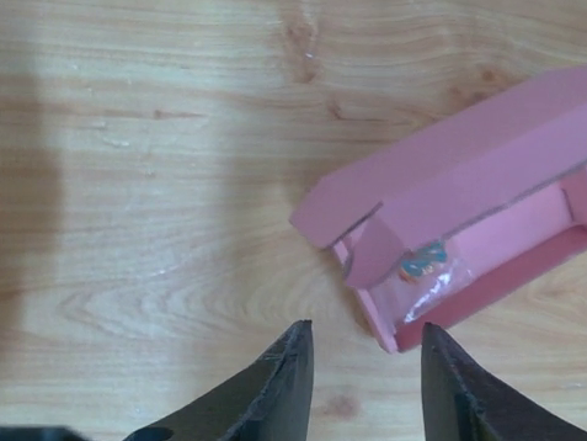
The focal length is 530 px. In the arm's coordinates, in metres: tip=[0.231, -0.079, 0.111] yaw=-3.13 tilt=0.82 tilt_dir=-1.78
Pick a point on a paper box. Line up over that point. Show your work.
Paper box: at (468, 207)
Going straight down, the gripper lands at: (314, 286)
Gap right in the image: about 0.022 m
Gap up in the image: about 0.035 m
Image right, in the arm's axes = (cos(yaw), sin(yaw)) = (cos(-3.13), sin(-3.13)) = (-1.000, -0.012)
Image up, in the arm's axes = (-sin(yaw), cos(yaw)) = (0.012, -1.000)
Move = gap right * image right + gap up * image up = 0.022 * (-1.000, -0.012) + 0.035 * (0.012, -1.000) = (-0.022, -0.035) m
Target = tip + move = (0.231, -0.079) + (-0.022, -0.035) = (0.209, -0.114) m
Length of the move = sqrt((-0.022)^2 + (-0.035)^2) = 0.041 m
Lined up already (within 0.02 m)? 0.041 >= 0.02, so no
